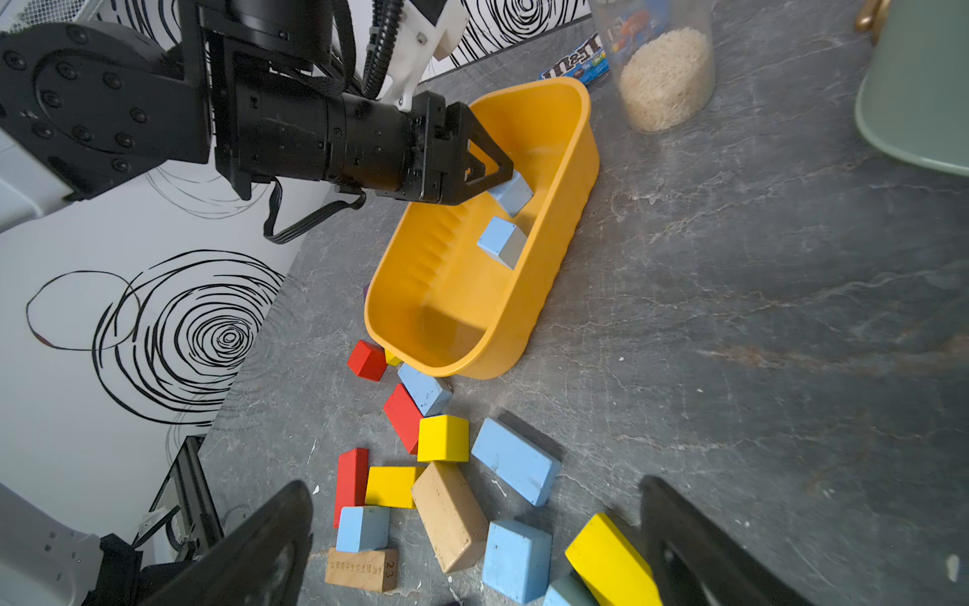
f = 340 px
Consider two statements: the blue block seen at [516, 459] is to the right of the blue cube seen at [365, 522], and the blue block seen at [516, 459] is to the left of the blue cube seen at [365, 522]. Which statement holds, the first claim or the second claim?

The first claim.

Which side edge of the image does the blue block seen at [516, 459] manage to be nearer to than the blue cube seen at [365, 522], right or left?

Right.

